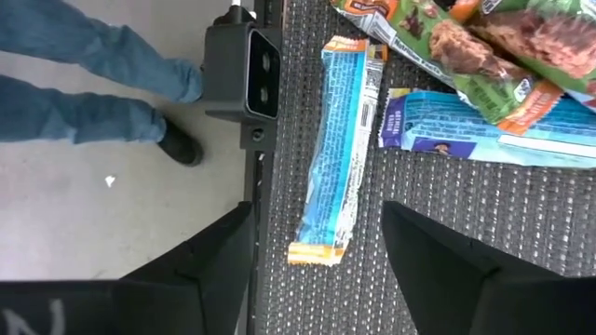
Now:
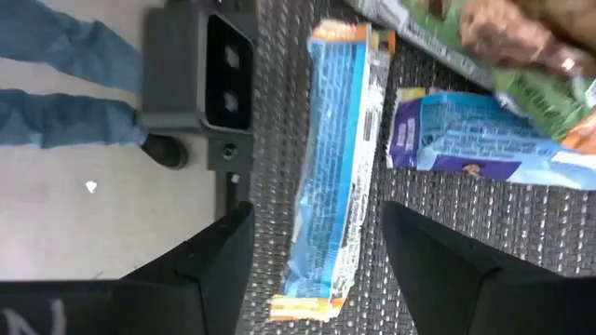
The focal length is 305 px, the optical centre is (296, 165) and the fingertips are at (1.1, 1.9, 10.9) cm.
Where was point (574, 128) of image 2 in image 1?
[507, 117]
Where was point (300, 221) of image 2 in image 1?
[312, 186]
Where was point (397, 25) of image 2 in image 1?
[388, 40]
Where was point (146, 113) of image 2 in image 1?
[208, 102]
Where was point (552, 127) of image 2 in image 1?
[491, 116]
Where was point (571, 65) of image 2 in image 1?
[504, 72]
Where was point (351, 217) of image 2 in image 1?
[351, 182]
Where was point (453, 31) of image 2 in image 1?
[426, 46]
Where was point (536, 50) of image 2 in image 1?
[481, 61]
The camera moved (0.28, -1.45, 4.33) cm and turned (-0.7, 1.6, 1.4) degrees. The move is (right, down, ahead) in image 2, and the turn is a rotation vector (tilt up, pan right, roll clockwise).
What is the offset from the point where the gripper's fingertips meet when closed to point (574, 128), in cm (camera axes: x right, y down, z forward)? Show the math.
Same point in image 1: (507, 117)
Lens distortion: small
Corrected for the turn = (507, 117) rotated by (0.7, -1.6, -1.4) degrees = (494, 109)
Shift in x = 494 − 574 = -80 px
Pixels from centre = 494 − 296 = 198 px
Depth = (focal length × move right − pixels from centre × move ahead) / shift = (305 × 0.28 − 198 × 4.33) / (-80) = (85.4 − 857.34) / (-80) = -771.94 / (-80) = 9.6 cm
Right of the camera = (x − centre x) × depth / focal length = (574 − 296) × 9.6 / 305 = 8.8 cm
Down from the camera = (y − centre y) × depth / focal length = (128 − 165) × 9.6 / 305 = -1.2 cm
Offset = (right, down, depth) − fingertips = (8.8, -1.2, 9.6) − (1.1, 1.9, 10.9) = (7.7, -3.1, -1.3) cm
Between the fingers? no
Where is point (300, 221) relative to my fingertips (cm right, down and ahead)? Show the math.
Same point in image 1: (312, 186)
Lens distortion: small
Corrected for the turn = (312, 186) rotated by (0.7, -1.6, -1.4) degrees = (304, 182)
Shift in y = 182 − 221 = -39 px
Pixels from centre = 182 − 165 = 17 px
Depth = (focal length × move down − pixels from centre × move ahead) / shift = (305 × (-1.45) − 17 × 4.33) / (-39) = (-442.25 − 73.61) / (-39) = -515.86 / (-39) = 13.2 cm
Right of the camera = (x − centre x) × depth / focal length = (300 − 296) × 13.2 / 305 = 0.2 cm
Down from the camera = (y − centre y) × depth / focal length = (221 − 165) × 13.2 / 305 = 2.4 cm
Offset = (right, down, depth) − fingertips = (0.2, 2.4, 13.2) − (1.1, 1.9, 10.9) = (-0.9, 0.5, 2.3) cm
Between the fingers? no
